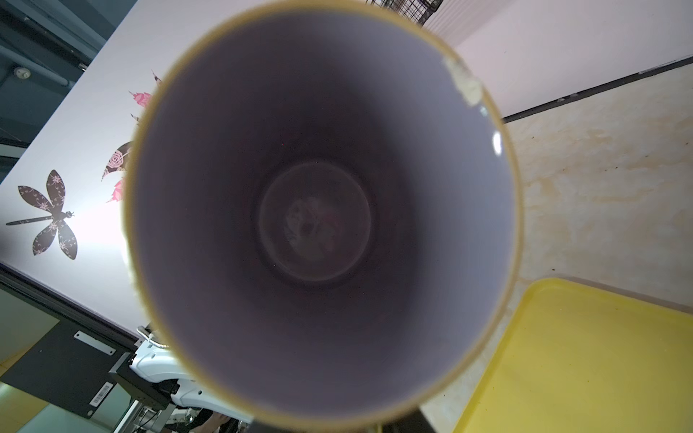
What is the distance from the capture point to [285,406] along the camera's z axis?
0.048 metres

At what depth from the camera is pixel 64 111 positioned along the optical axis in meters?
0.607

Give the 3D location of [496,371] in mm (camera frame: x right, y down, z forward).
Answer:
(213, 207, 323)

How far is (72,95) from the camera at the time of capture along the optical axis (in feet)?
1.993

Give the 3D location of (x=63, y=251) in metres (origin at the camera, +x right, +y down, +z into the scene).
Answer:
(-0.698, 0.110, 0.620)

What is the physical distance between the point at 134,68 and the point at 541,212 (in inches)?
37.77

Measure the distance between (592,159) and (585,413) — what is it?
0.333m

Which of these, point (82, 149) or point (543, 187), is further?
point (82, 149)

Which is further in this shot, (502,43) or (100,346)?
(100,346)

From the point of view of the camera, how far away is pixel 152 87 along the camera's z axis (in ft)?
2.098

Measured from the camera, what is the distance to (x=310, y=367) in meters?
0.063

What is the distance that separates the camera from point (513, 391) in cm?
29.5

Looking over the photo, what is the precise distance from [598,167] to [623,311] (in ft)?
0.699

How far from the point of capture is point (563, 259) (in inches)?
13.14

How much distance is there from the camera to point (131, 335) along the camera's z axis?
657mm

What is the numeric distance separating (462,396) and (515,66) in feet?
2.046

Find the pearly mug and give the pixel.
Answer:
(318, 224)

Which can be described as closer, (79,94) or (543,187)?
(543,187)
